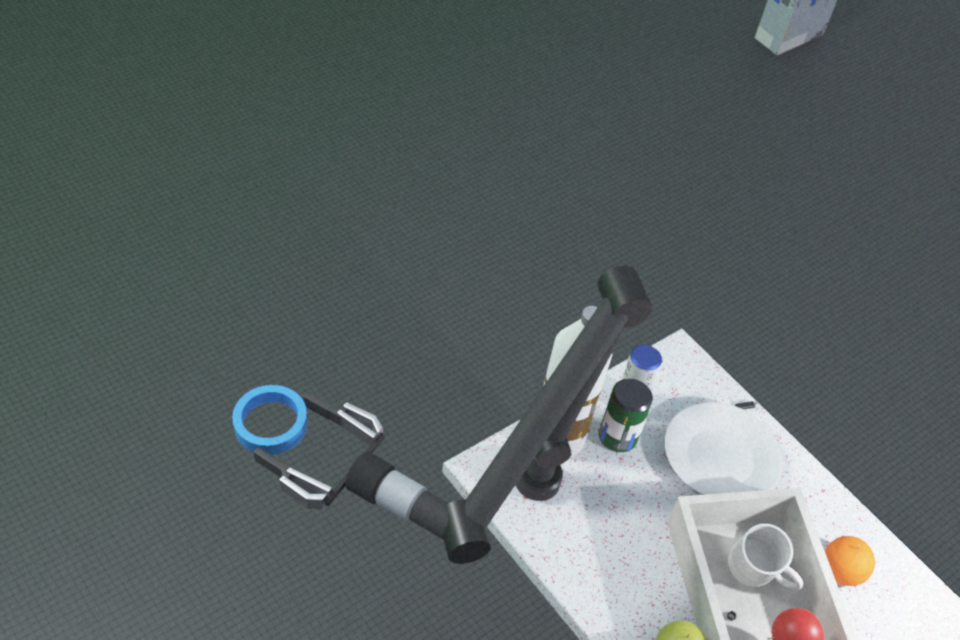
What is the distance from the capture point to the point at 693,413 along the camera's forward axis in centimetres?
203.4

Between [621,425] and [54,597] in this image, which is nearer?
[621,425]

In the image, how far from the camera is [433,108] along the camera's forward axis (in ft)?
11.563

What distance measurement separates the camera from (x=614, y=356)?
2996 millimetres

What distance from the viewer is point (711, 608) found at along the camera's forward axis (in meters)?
1.737

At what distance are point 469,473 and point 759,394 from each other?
125.7 centimetres

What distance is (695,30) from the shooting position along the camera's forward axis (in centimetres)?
391.8

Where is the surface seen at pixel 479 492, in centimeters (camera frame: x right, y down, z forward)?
(-0.1, 21.9, 154.2)

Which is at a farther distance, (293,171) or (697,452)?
(293,171)

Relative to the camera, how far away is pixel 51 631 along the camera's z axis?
7.816ft

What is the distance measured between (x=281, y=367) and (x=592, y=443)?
3.576ft

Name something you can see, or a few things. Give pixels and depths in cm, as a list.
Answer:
- plate (722, 450): 200.8 cm
- mug (763, 557): 186.4 cm

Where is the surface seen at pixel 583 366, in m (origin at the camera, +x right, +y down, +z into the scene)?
(0.134, 0.060, 1.571)

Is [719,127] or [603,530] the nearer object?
[603,530]

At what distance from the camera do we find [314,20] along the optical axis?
12.233 feet

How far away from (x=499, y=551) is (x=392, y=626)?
289mm

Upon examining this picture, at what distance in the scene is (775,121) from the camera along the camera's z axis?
12.015ft

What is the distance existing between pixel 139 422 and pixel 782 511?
1479mm
